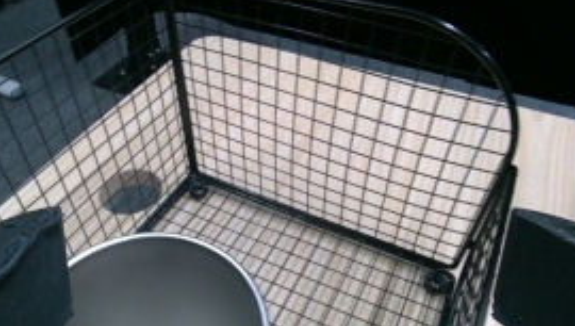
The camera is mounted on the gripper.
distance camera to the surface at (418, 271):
12.2 inches
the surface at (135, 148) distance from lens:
15.5 inches
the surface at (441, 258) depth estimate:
12.6 inches
